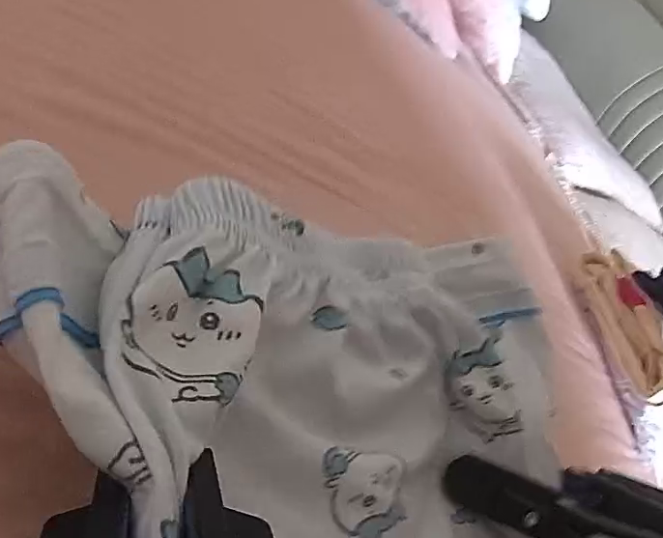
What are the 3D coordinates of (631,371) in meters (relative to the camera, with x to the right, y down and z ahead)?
(0.272, 0.081, 0.483)

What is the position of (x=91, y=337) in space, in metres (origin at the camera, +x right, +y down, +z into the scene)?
(-0.047, 0.013, 0.111)

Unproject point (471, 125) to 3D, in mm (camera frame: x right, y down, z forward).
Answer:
(155, -151, 624)

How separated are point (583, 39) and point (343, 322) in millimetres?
1513

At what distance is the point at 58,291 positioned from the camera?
0.110 m

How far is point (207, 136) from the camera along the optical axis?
9.80 inches

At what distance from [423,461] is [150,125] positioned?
0.162m

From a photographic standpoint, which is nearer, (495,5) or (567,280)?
(567,280)

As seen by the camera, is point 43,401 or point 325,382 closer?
point 43,401

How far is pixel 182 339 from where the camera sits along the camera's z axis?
0.127 metres

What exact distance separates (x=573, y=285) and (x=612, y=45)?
1082mm

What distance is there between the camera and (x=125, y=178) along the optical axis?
0.646 ft

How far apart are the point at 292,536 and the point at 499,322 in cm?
14.1

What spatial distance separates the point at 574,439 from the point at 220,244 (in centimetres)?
30.7

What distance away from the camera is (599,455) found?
1.266ft

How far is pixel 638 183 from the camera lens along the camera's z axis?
108.8cm

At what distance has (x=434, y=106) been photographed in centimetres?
56.2

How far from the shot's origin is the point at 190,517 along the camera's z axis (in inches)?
3.73

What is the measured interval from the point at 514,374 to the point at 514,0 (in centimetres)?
75.9

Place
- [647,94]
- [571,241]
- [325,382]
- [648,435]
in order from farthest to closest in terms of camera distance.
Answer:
[647,94] → [571,241] → [648,435] → [325,382]

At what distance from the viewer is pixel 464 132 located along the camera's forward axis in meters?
0.581

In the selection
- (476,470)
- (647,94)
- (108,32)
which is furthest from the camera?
(647,94)

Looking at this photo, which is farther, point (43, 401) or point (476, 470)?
point (476, 470)
